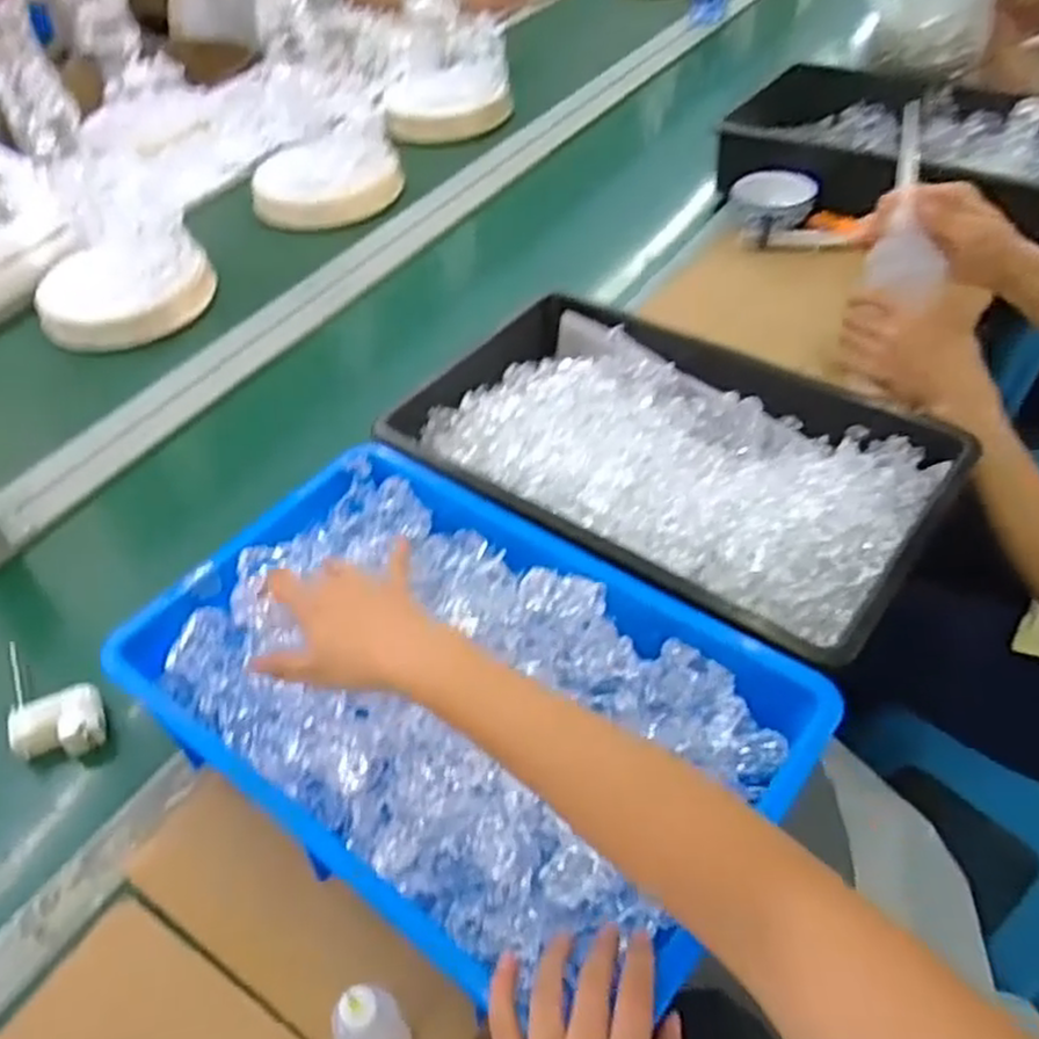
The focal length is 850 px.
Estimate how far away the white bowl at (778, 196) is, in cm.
103.8
